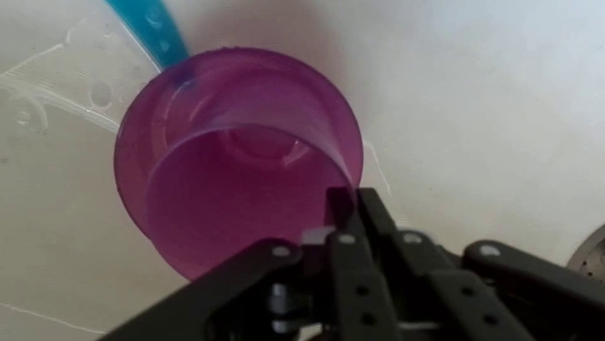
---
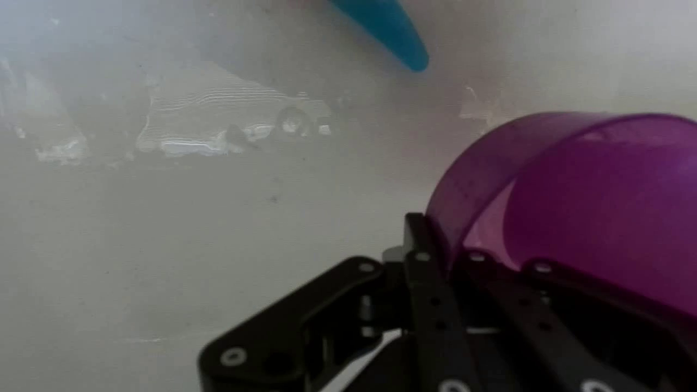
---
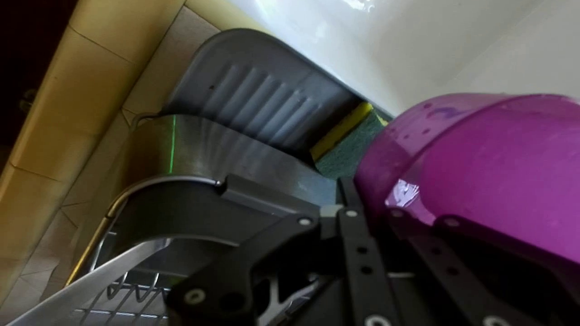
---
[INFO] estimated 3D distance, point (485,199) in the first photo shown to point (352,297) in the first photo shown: 23.4 cm
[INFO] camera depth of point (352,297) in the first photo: 9.6 cm
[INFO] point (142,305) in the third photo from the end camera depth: 31.2 cm
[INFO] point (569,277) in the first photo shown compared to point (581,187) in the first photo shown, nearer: point (569,277) in the first photo shown
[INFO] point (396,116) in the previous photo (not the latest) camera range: 22.6 cm
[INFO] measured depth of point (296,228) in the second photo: 25.3 cm
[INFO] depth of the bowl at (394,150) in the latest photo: 13.7 cm
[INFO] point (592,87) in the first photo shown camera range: 27.8 cm
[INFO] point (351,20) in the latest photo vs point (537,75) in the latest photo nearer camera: point (351,20) in the latest photo
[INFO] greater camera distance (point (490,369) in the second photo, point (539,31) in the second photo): point (539,31) in the second photo
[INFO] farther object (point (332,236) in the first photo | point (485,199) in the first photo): point (485,199) in the first photo
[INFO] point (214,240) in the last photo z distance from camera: 18.5 cm
